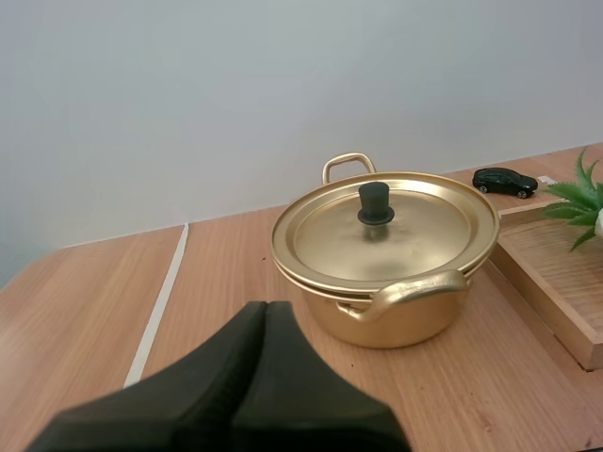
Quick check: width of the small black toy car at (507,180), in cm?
3.0 cm

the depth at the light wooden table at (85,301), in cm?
39.0 cm

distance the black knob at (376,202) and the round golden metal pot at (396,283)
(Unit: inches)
3.5 in

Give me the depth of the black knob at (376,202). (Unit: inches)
10.7 in

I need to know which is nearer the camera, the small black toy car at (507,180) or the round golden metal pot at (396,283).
The round golden metal pot

